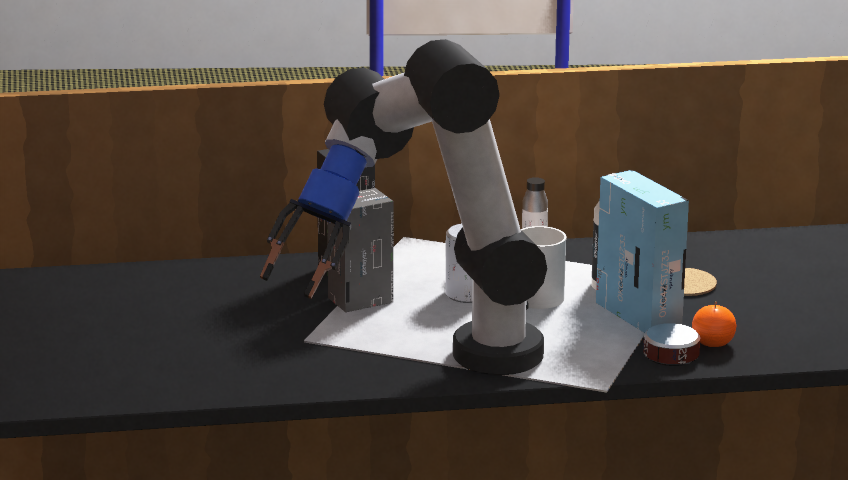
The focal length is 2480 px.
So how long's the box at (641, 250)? 0.24m.
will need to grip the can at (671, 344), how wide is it 0.08m.
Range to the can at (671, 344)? 3.73m.
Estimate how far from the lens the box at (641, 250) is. 3.80m.
